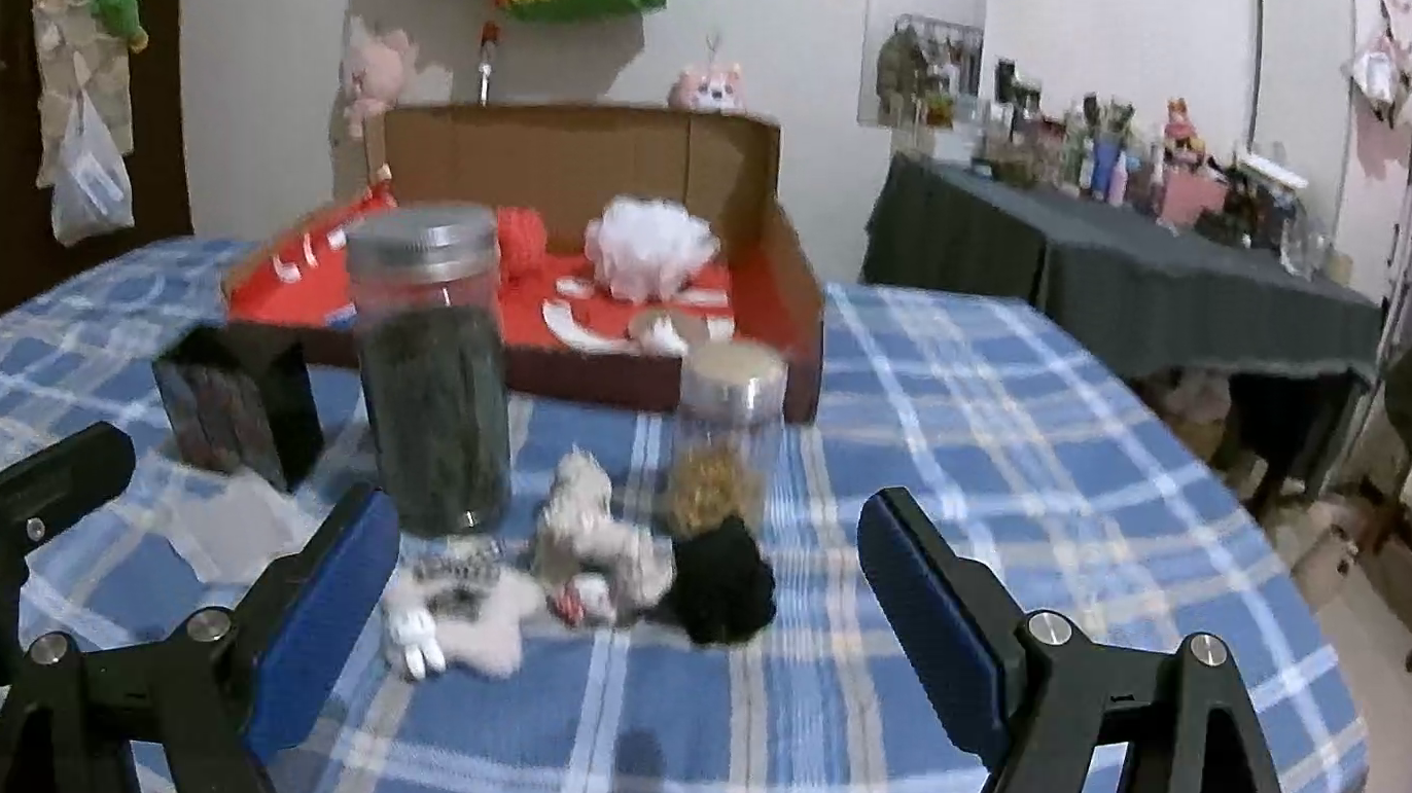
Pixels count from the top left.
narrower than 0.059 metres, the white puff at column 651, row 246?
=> No
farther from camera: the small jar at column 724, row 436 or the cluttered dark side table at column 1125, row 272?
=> I'd go with the cluttered dark side table.
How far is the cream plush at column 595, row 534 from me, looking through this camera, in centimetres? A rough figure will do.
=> It's 21 centimetres away.
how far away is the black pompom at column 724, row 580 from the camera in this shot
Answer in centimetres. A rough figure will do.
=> 20 centimetres or so.
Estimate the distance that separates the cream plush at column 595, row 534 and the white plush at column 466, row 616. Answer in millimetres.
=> roughly 54 millimetres
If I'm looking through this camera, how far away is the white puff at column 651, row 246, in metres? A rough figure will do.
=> Estimated at 0.47 metres.
